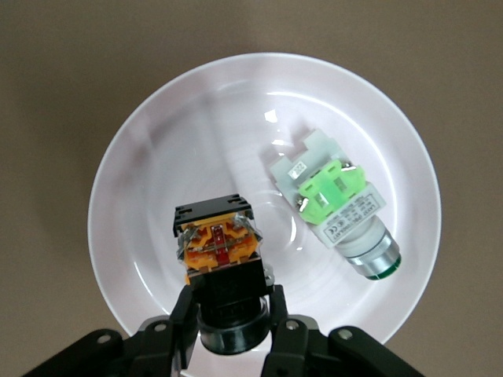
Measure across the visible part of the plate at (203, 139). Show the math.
Actual span ≈ 17.7 cm
Opposite edges: (92, 190), (439, 201)
Apparent span = √((439 - 92)² + (201 - 190)²) = 347 px
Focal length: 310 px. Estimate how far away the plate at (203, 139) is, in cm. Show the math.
Distance from the camera = focal length · actual span / apparent span = 310 · 17.7 / 347 = 15.8 cm
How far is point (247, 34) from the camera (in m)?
0.16
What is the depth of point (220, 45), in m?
0.16
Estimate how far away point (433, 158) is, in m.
0.17
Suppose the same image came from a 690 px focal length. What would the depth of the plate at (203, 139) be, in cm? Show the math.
Distance from the camera = focal length · actual span / apparent span = 690 · 17.7 / 347 = 35.2 cm
